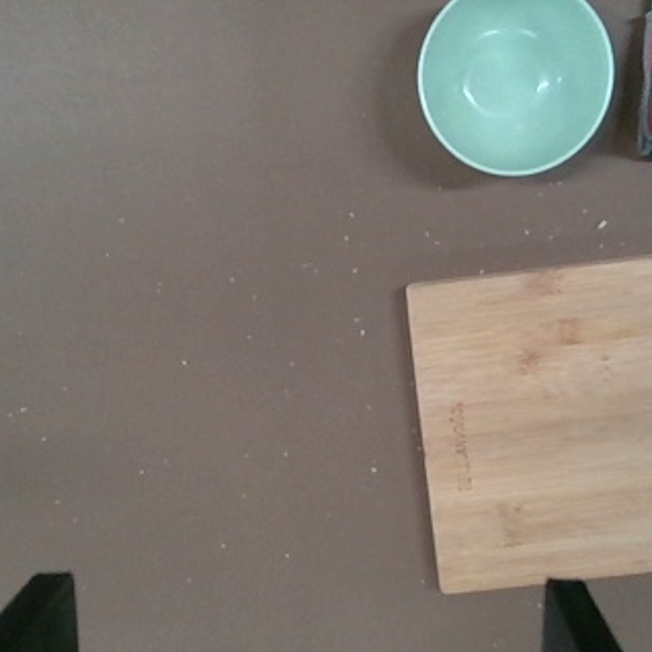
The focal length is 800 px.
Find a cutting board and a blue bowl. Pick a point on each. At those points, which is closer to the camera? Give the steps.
Cutting board: at (591, 458), depth: about 57.6 cm
Blue bowl: at (517, 64), depth: about 52.2 cm
Compare the depths: 52.2 < 57.6
Answer: blue bowl
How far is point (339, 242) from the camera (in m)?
0.56
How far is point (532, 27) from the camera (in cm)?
50.7
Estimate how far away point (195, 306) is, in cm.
57.1
